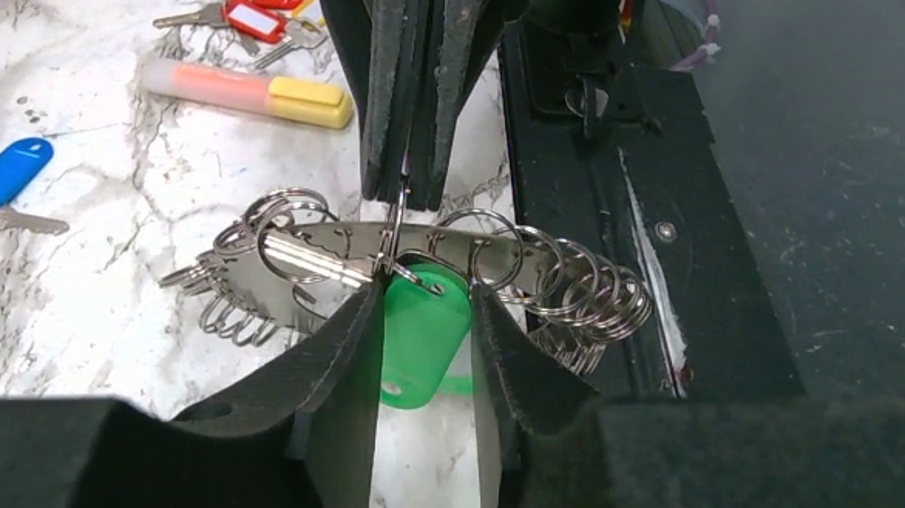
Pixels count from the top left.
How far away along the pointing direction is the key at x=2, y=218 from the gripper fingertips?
That'd be 10.4 cm.
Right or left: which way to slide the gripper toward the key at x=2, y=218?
left
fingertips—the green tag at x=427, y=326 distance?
approx 0.7 cm
